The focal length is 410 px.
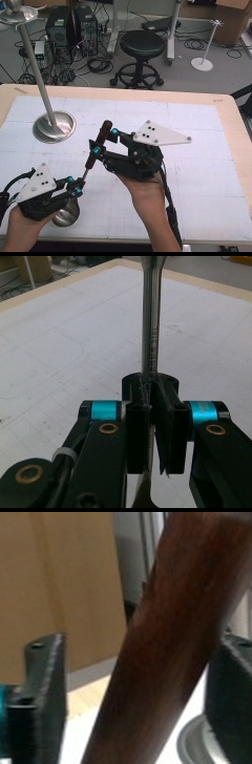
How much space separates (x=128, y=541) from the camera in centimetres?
242.8

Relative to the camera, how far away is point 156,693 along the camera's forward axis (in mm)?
93

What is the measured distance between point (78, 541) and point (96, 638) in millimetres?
513

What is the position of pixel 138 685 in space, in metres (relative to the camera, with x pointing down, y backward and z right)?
(0.011, -0.094, 0.003)

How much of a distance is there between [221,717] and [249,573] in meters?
0.045

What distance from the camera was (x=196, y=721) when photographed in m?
0.508

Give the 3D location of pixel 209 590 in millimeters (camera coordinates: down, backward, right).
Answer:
(-9, -83, 16)

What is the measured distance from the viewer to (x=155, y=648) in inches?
3.53

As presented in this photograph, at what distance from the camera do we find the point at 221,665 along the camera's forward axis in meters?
0.113

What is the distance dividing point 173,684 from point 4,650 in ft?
6.176

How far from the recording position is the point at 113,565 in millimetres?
2095

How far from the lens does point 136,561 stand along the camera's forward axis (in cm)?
243.4

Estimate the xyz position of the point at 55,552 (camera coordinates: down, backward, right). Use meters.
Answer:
(-0.397, -1.897, -0.331)

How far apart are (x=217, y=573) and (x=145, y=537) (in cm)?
227.7

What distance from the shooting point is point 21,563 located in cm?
182.1

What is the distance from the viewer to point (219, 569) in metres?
0.081
